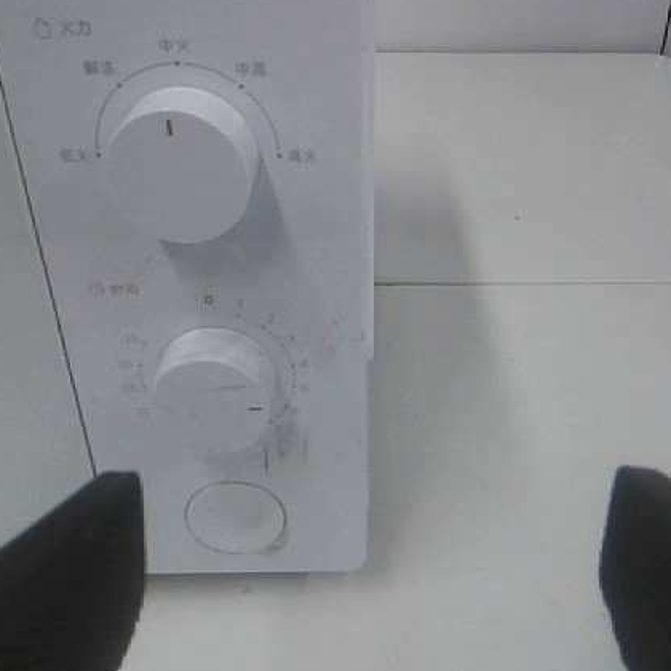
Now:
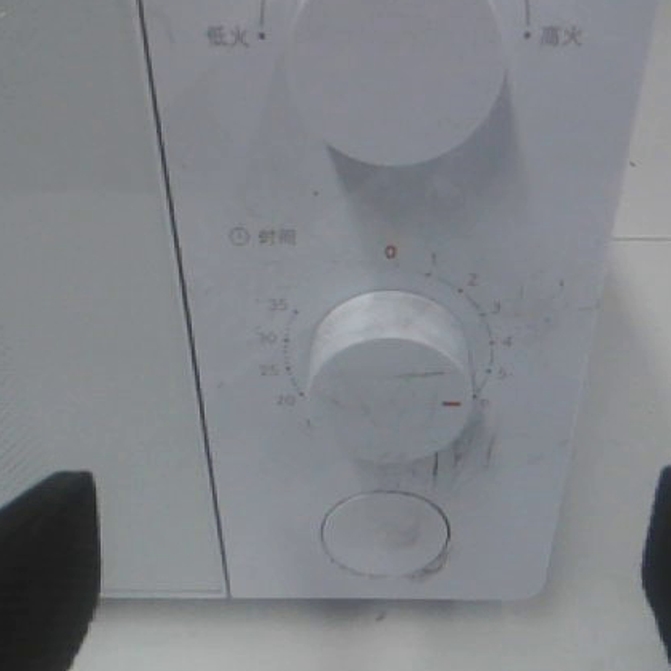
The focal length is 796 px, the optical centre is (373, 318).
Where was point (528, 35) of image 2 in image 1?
[279, 155]
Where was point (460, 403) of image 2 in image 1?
[262, 408]
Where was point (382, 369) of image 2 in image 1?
[201, 385]
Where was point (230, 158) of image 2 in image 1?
[85, 236]
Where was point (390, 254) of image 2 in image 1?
[208, 302]
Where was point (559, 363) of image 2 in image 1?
[345, 380]
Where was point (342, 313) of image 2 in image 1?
[177, 345]
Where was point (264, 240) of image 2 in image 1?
[115, 292]
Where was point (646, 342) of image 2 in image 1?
[507, 368]
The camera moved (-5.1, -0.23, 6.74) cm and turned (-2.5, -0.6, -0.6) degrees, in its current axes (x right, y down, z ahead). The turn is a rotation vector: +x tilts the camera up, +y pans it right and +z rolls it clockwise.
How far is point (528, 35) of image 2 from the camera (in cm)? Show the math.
In image 1: (279, 155)
Lens distortion: small
Corrected for the turn = (279, 155) rotated by (2.5, 0.6, 0.6) degrees = (288, 118)
Shift in x = 288 - 528 = -240 px
Pixels from centre = 288 - 373 = -85 px
Depth = (focal length * move right - pixels from centre * move ahead) / shift = (796 * (-5.1) - (-85) * 6.74) / (-240) = (-4059.6 - (-572.9)) / (-240) = -3486.7 / (-240) = 14.5 cm
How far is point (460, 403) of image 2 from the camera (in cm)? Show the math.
In image 1: (262, 408)
Lens distortion: small
Corrected for the turn = (262, 408) rotated by (2.5, 0.6, 0.6) degrees = (270, 372)
Shift in x = 270 - 460 = -190 px
Pixels from centre = 270 - 373 = -103 px
Depth = (focal length * move right - pixels from centre * move ahead) / shift = (796 * (-5.1) - (-103) * 6.74) / (-190) = (-4059.6 - (-694.22)) / (-190) = -3365.38 / (-190) = 17.7 cm
